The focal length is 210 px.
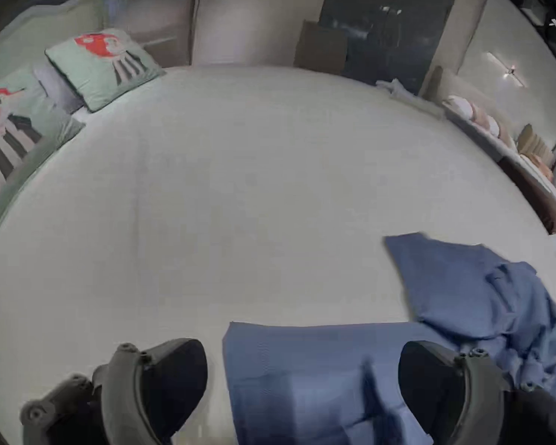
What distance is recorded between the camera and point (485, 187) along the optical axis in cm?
34.0

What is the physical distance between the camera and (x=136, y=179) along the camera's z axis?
22.5cm

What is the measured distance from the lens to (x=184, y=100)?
1.391 feet

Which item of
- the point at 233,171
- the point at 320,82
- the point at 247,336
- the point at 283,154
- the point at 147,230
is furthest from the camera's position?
the point at 320,82

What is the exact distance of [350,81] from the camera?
82.3 centimetres

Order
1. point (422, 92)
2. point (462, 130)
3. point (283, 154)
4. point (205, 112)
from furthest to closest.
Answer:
point (422, 92) → point (462, 130) → point (205, 112) → point (283, 154)

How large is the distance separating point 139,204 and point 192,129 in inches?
6.94

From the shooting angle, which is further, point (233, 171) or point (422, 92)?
point (422, 92)

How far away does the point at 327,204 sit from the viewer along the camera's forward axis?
0.21 m

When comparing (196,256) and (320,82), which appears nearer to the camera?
(196,256)

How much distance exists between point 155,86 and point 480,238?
0.93 meters

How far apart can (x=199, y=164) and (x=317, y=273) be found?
0.624 feet

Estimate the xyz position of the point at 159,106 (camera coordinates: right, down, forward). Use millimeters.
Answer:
(-279, -270, 403)

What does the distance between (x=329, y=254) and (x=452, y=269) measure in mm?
137

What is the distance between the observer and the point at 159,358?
0.06m

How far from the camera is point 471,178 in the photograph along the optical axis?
34.9 cm

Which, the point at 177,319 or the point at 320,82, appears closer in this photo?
the point at 177,319

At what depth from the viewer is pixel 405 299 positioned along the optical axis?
147 millimetres

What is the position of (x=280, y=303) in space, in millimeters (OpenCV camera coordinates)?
(1, 56, 142)

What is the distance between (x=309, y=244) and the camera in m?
0.18

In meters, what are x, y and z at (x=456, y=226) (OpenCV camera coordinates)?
(0.239, -0.001, 0.219)

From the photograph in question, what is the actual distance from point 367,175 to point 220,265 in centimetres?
21.6

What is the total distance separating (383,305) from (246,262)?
11.4cm
